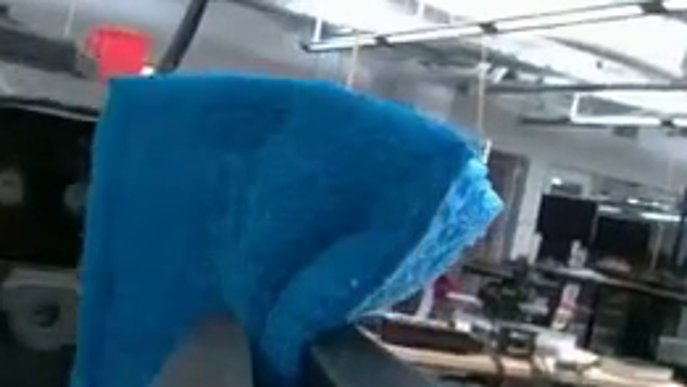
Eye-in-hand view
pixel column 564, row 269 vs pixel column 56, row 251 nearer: pixel column 56, row 251
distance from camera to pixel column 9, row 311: 0.20 metres
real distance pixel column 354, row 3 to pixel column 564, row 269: 2.11 metres
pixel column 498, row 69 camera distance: 5.80 metres
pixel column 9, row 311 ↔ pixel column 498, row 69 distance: 5.76 metres
